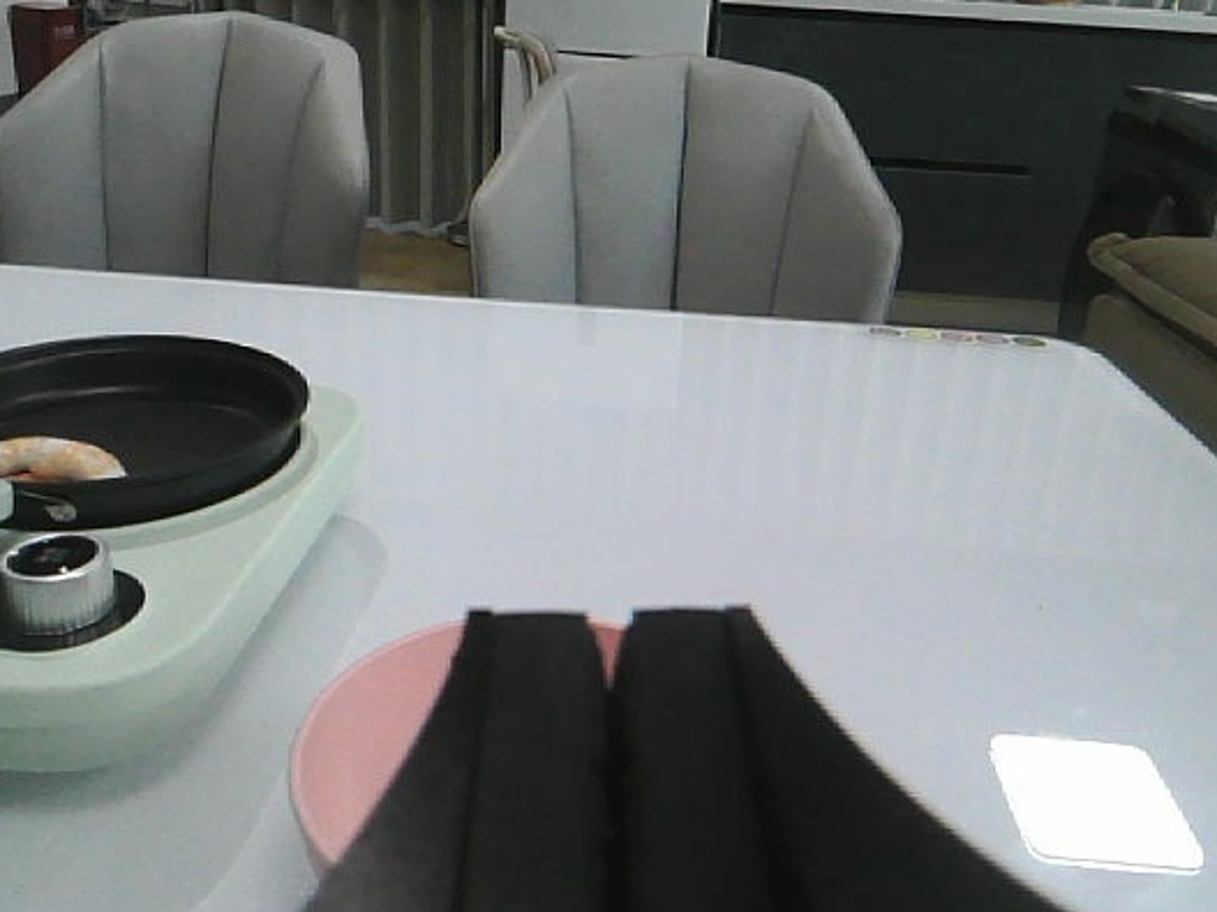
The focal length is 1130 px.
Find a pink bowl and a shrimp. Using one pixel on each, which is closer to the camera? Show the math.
Pink bowl: pixel (377, 746), depth ≈ 34.3 cm
Shrimp: pixel (49, 460), depth ≈ 45.6 cm
Compare the depths: 34.3 < 45.6
Closer to the camera: pink bowl
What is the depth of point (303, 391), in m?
0.51
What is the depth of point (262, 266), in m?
1.28
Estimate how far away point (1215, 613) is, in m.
0.53
